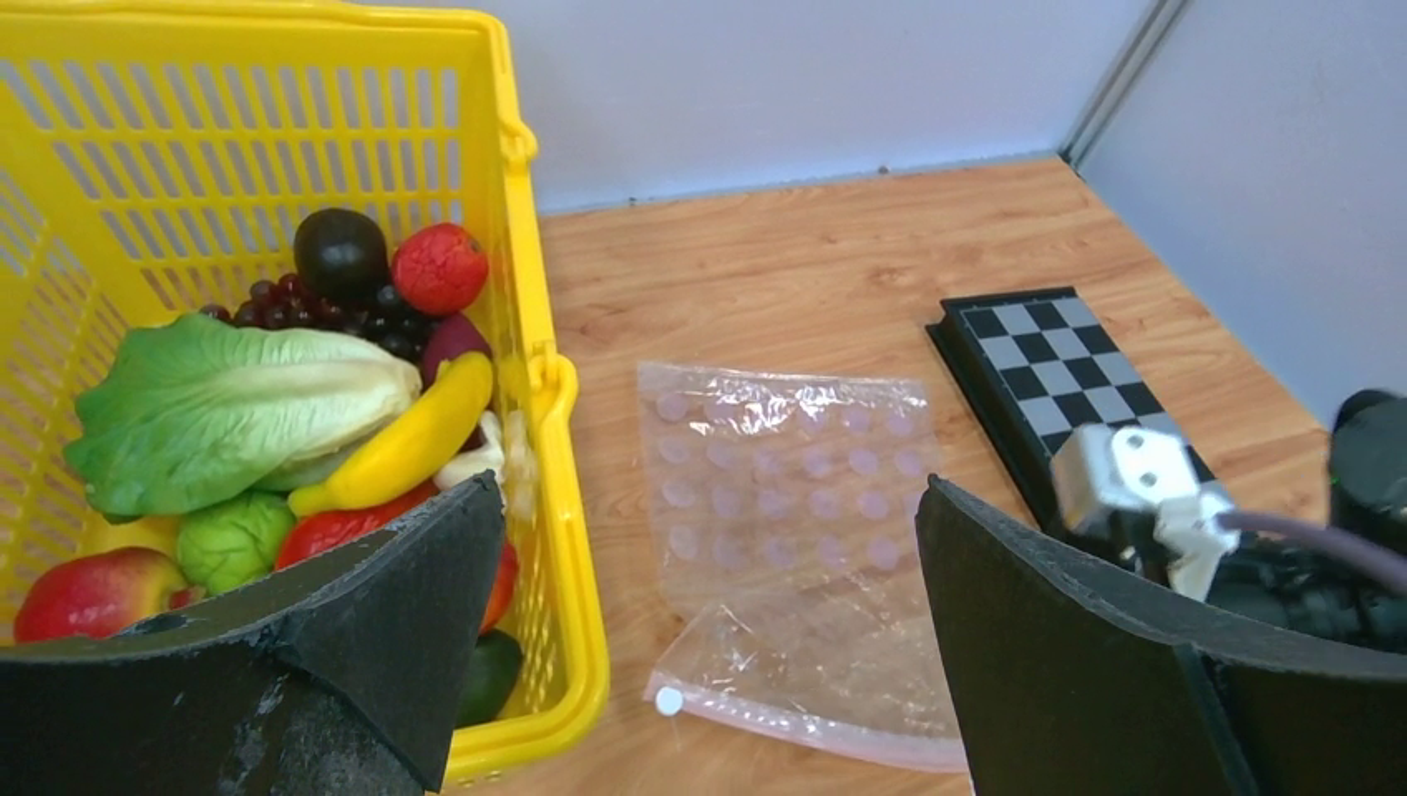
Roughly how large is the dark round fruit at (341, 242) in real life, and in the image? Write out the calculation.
Actual size ≈ 6.5 cm
Opposite edges: (341, 209), (341, 302)
Size in the image = 302 - 209 = 93 px
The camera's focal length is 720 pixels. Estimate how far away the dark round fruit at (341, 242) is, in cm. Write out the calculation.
Distance from the camera = focal length × actual size / size in the image = 720 × 6.5 / 93 = 50.3 cm
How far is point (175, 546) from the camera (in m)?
0.43
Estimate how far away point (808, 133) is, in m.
0.78
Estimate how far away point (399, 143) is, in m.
0.49
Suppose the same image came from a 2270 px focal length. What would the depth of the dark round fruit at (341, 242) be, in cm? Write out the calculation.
Distance from the camera = focal length × actual size / size in the image = 2270 × 6.5 / 93 = 158.7 cm
